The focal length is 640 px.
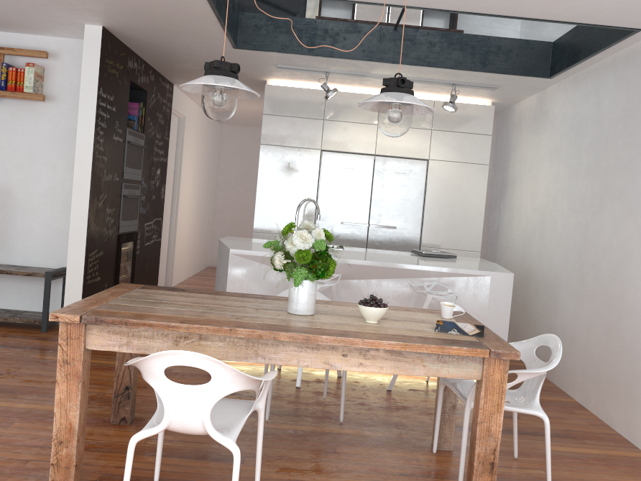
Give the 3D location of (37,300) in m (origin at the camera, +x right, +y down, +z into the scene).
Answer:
(-2.50, 0.53, 5.70)

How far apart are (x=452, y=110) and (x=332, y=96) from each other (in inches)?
44.7

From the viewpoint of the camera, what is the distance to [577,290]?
4.76m

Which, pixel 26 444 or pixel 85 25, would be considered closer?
pixel 26 444

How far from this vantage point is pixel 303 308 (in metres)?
2.98

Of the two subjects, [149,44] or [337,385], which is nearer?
[337,385]

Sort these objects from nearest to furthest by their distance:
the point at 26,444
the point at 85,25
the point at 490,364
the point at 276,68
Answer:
the point at 490,364 < the point at 26,444 < the point at 85,25 < the point at 276,68

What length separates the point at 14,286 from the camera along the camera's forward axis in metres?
5.69

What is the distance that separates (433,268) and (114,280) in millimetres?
3001

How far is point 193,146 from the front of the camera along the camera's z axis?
29.5 ft

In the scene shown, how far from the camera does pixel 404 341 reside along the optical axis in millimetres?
2598

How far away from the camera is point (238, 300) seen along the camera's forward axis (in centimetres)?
327

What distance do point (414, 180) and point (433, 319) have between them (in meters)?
3.61

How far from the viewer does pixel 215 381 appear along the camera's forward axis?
228 centimetres

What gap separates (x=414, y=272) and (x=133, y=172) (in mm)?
3014

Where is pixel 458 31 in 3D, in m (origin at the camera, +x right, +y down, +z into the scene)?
(1.16, -1.76, 5.31)

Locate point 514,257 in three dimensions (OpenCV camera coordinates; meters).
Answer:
(1.94, 0.17, 6.32)

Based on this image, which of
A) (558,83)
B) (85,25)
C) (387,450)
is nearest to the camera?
(387,450)

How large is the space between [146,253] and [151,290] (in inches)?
149

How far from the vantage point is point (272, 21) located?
5.32 m

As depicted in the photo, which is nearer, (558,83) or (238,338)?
(238,338)

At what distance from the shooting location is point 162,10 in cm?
443

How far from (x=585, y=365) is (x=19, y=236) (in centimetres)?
477
